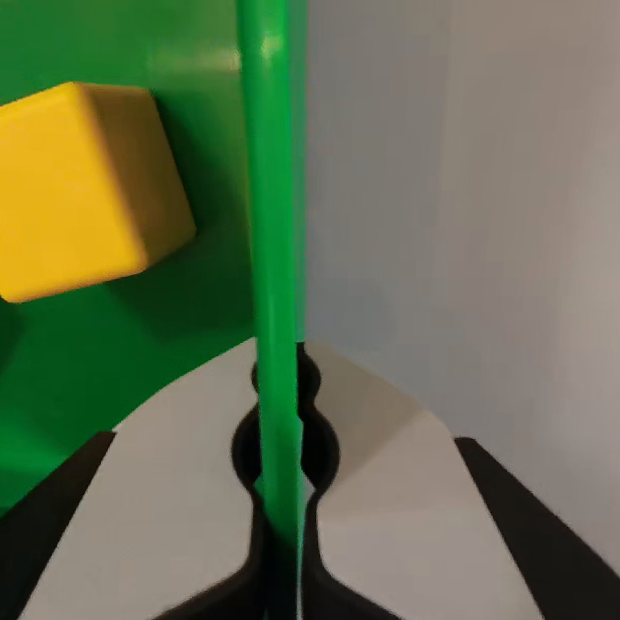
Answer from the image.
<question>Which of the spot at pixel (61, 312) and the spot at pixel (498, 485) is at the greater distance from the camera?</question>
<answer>The spot at pixel (61, 312)</answer>
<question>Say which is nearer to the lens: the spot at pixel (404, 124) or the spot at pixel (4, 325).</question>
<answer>The spot at pixel (404, 124)</answer>
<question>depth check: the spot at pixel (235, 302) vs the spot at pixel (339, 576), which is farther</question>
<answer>The spot at pixel (235, 302)</answer>
